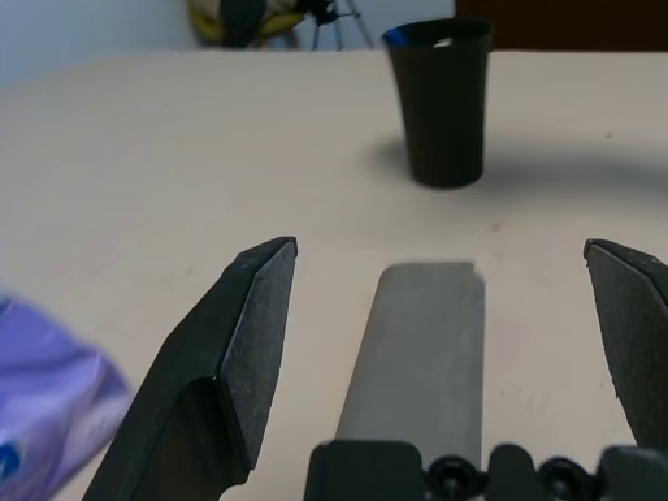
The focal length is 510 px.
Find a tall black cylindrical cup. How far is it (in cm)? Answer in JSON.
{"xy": [439, 56], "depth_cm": 33.2}
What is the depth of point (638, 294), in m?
0.099
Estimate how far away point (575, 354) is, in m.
0.248
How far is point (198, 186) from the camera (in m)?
0.454
